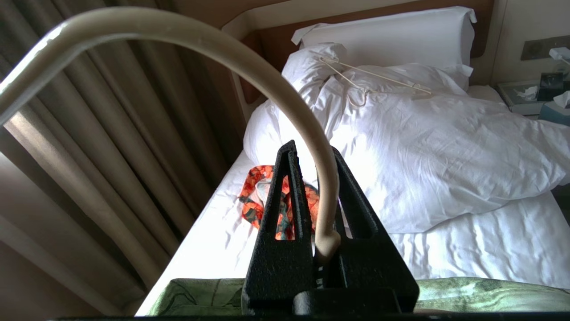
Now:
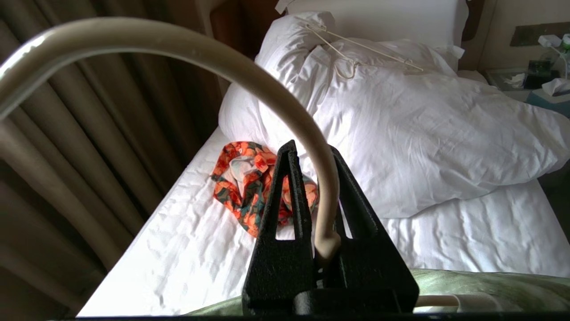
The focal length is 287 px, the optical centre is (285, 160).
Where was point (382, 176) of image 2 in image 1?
[395, 195]
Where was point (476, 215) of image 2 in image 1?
[488, 228]
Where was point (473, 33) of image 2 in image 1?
[482, 50]
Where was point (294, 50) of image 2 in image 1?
[310, 82]
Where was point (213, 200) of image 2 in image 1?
[241, 220]
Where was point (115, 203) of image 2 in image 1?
[151, 224]
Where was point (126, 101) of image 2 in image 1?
[159, 130]
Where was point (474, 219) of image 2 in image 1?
[487, 232]
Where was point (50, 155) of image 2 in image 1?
[98, 183]
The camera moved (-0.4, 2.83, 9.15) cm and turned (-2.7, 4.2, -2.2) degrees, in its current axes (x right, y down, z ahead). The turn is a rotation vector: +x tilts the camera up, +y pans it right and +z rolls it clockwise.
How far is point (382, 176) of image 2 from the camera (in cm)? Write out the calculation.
In image 1: (395, 195)
Lens distortion: small
Without the rotation = (395, 195) rotated by (2.7, -4.2, 2.2) degrees = (370, 184)
Parallax in x = 370 - 382 = -12 px
Pixels from centre = 370 - 285 = 85 px
Depth = (focal length · move right - pixels from centre · move ahead) / parallax = (287 · (-0.4) - 85 · 9.15) / (-12) = (-114.8 - 777.75) / (-12) = -892.55 / (-12) = 74.4 cm
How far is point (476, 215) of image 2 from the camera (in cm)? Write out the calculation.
In image 1: (488, 228)
Lens distortion: small
Without the rotation = (488, 228) rotated by (2.7, -4.2, 2.2) degrees = (454, 218)
Parallax in x = 454 - 476 = -22 px
Pixels from centre = 454 - 285 = 169 px
Depth = (focal length · move right - pixels from centre · move ahead) / parallax = (287 · (-0.4) - 169 · 9.15) / (-22) = (-114.8 - 1546.35) / (-22) = -1661.15 / (-22) = 75.5 cm
